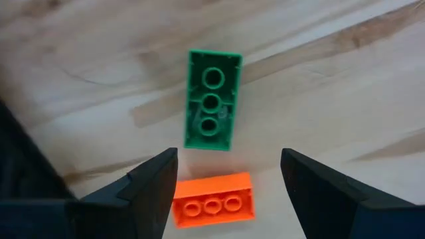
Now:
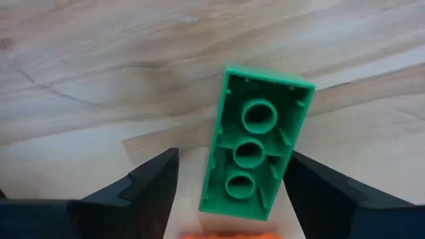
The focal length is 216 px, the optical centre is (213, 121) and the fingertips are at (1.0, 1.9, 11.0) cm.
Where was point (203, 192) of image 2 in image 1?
[186, 133]
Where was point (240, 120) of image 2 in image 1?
[201, 81]
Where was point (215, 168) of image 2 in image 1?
[191, 115]
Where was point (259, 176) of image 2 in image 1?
[221, 120]
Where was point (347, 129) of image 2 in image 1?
[280, 86]
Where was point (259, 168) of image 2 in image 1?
[220, 114]
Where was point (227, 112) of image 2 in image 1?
[194, 77]
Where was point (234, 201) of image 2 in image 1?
[206, 138]
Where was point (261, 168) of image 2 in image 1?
[222, 115]
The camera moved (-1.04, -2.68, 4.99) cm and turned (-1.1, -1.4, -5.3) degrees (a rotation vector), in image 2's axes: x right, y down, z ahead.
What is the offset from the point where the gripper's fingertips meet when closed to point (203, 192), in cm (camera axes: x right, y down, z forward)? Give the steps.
In image 1: (186, 133)
Lens distortion: small
Without the rotation = (186, 133) rotated by (1.1, 1.4, 5.3) degrees = (191, 127)
Disparity in y = 127 − 192 = -65 px
Pixels from centre = 127 − 121 = 6 px
Depth = (focal length × move down − pixels from centre × move ahead) / disparity = (216 × (-2.68) − 6 × 4.99) / (-65) = (-578.88 − 29.94) / (-65) = -608.82 / (-65) = 9.4 cm
Right of the camera = (x − centre x) × depth / focal length = (203 − 213) × 9.4 / 216 = -0.4 cm
Down from the camera = (y − centre y) × depth / focal length = (192 − 121) × 9.4 / 216 = 3.1 cm
From the fingertips = (right, down, depth) − fingertips = (-0.4, 3.1, 9.4) − (1.0, 1.9, 11.0) = (-1.4, 1.2, -1.6) cm
Is that point where the fingertips would close? yes
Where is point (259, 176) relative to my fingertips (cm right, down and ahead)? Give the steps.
In image 1: (221, 120)
Lens distortion: small
Without the rotation = (221, 120) rotated by (1.1, 1.4, 5.3) degrees = (227, 117)
Disparity in y = 117 − 176 = -59 px
Pixels from centre = 117 − 121 = -4 px
Depth = (focal length × move down − pixels from centre × move ahead) / disparity = (216 × (-2.68) − (-4) × 4.99) / (-59) = (-578.88 − (-19.96)) / (-59) = -558.92 / (-59) = 9.5 cm
Right of the camera = (x − centre x) × depth / focal length = (259 − 213) × 9.5 / 216 = 2.0 cm
Down from the camera = (y − centre y) × depth / focal length = (176 − 121) × 9.5 / 216 = 2.4 cm
From the fingertips = (right, down, depth) − fingertips = (2.0, 2.4, 9.5) − (1.0, 1.9, 11.0) = (1.0, 0.5, -1.5) cm
Is that point where the fingertips would close? yes
